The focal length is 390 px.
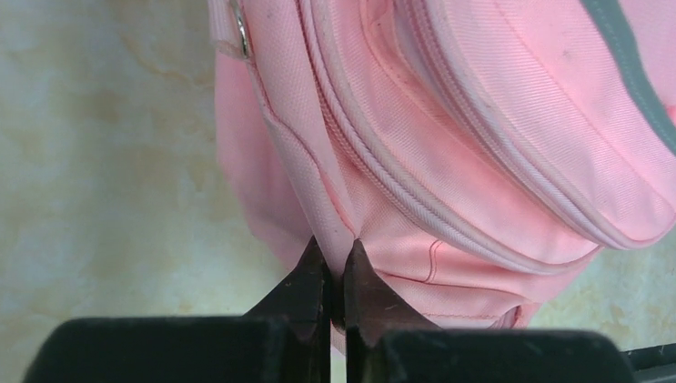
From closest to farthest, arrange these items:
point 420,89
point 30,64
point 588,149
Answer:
point 420,89 < point 588,149 < point 30,64

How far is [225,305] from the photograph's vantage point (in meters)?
0.22

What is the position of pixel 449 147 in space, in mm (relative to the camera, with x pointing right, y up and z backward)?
(38, 15, -134)

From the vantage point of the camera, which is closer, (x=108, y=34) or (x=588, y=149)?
(x=588, y=149)

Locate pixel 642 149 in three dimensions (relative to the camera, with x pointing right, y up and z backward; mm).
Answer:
(128, 18, -163)

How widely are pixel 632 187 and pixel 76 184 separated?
0.25m

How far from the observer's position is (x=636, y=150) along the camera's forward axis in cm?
16.1

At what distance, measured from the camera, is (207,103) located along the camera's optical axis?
0.21 m

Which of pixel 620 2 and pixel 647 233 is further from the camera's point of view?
pixel 647 233

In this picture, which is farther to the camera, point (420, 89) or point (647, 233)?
point (647, 233)

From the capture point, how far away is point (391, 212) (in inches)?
5.53

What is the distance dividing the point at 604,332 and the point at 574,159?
33.9 cm

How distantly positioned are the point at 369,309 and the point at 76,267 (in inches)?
6.81

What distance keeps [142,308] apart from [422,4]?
194mm

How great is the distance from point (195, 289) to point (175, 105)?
0.326ft

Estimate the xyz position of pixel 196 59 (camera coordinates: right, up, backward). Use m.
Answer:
(-0.073, 0.069, -0.205)

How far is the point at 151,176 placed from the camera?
0.658ft

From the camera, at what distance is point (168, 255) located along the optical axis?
207 millimetres

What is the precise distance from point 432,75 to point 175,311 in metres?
0.18

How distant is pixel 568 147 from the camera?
0.468ft

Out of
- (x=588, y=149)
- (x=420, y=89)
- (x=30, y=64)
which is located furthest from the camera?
(x=30, y=64)

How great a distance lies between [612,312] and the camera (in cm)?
39.0

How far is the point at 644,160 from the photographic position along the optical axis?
0.542 feet
